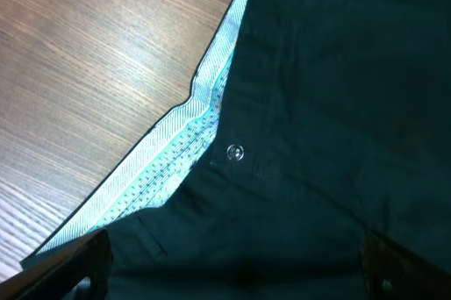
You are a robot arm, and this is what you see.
Operator: Along the tool's pointing axis, how far past the tip is the black cloth at (369, 116)? Round it.
Robot: approximately 19 cm
Operator: Figure out whether the black cloth at (369, 116) lies left or right of the hand.
Robot: right
